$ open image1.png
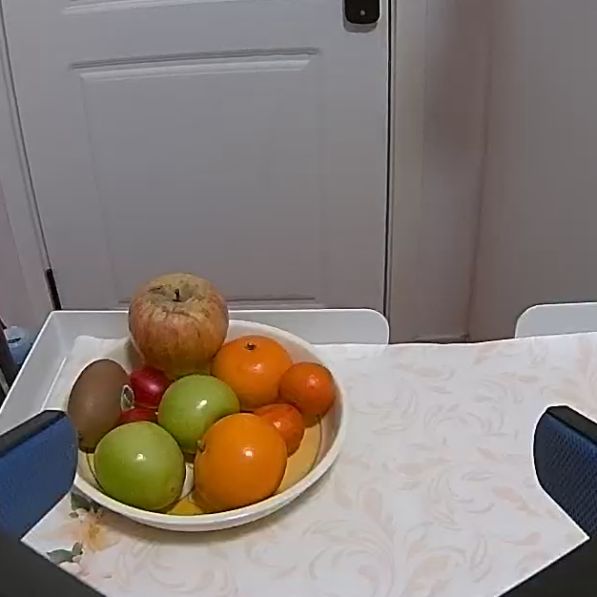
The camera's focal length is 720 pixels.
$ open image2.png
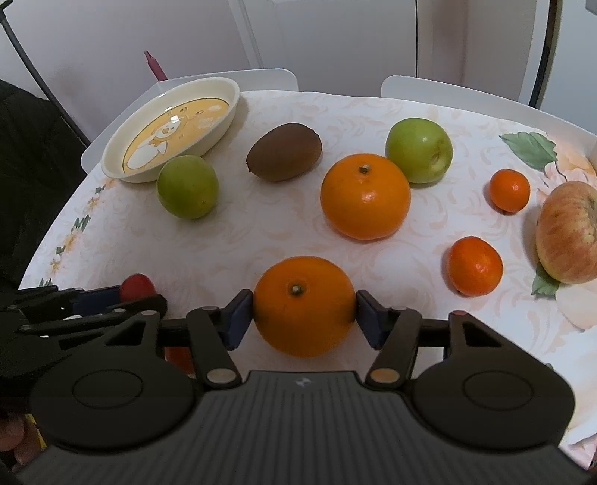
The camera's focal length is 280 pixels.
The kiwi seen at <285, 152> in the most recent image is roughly 6.5 cm across.
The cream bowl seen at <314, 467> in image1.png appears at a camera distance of 41.0 cm.
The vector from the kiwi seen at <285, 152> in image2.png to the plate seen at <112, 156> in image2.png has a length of 25.2 cm.
